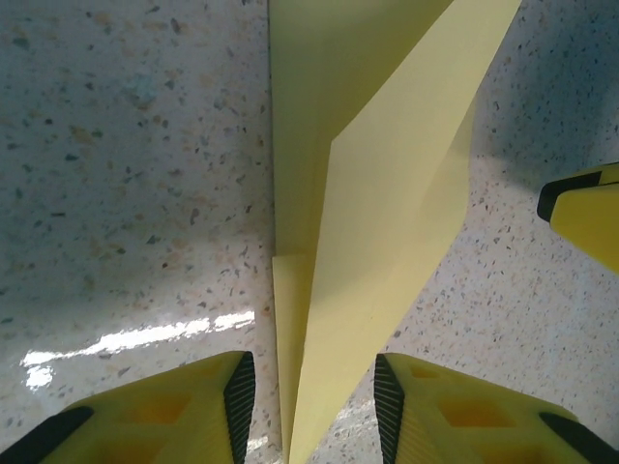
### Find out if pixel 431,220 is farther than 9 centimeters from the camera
Yes.

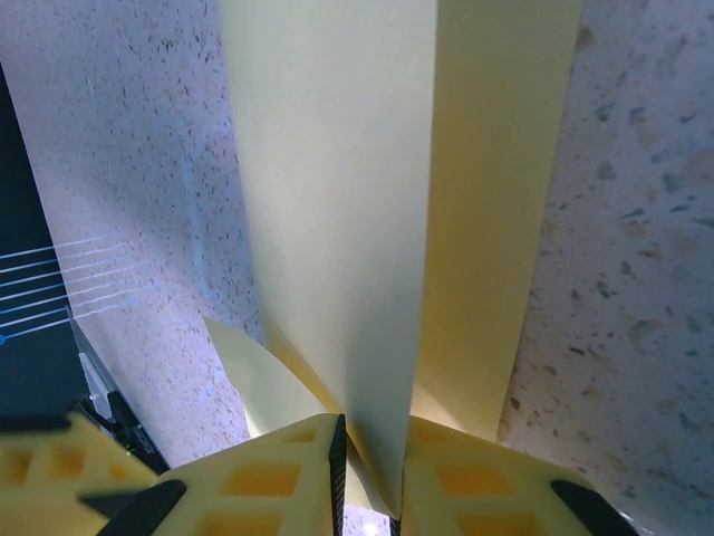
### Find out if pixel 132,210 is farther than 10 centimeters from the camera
Yes.

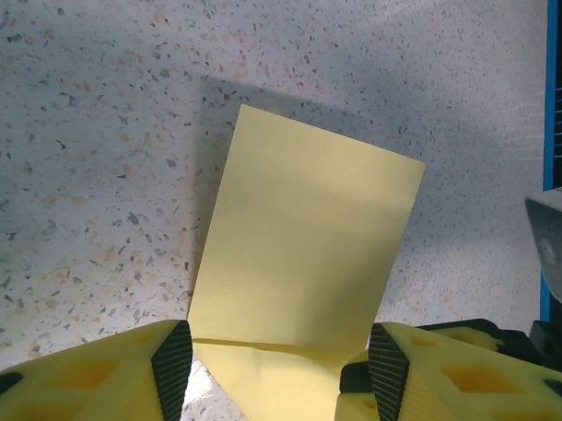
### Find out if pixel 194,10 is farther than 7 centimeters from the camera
Yes.

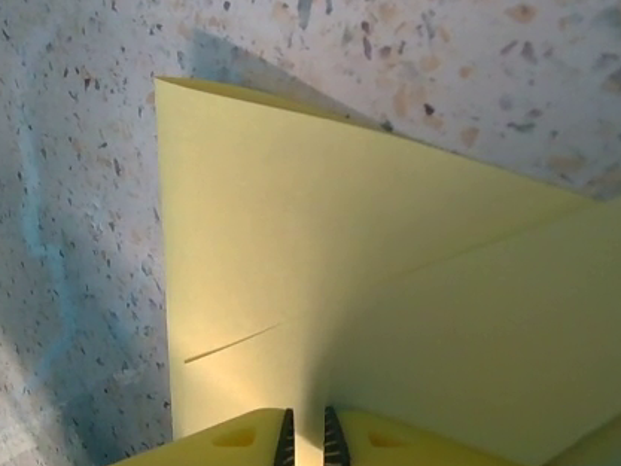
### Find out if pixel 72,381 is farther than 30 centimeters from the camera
No.

